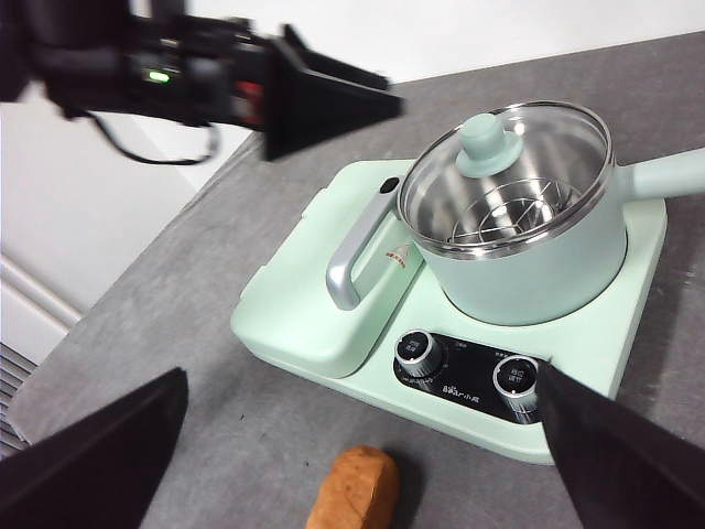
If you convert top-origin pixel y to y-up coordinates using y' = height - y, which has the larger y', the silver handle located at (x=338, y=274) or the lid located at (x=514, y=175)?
The lid

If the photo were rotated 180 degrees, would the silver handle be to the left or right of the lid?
Right

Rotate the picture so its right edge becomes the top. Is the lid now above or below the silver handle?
Above

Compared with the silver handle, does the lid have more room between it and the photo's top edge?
No

